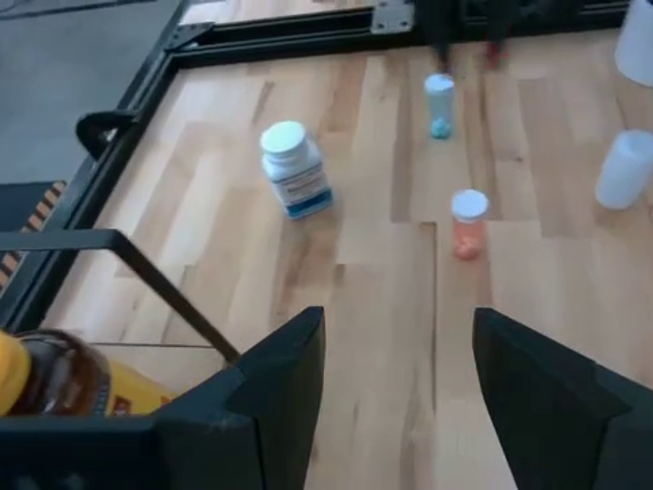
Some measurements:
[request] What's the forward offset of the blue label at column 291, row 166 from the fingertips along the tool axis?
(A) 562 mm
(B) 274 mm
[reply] B
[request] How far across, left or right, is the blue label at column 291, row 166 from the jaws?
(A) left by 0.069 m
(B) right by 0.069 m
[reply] A
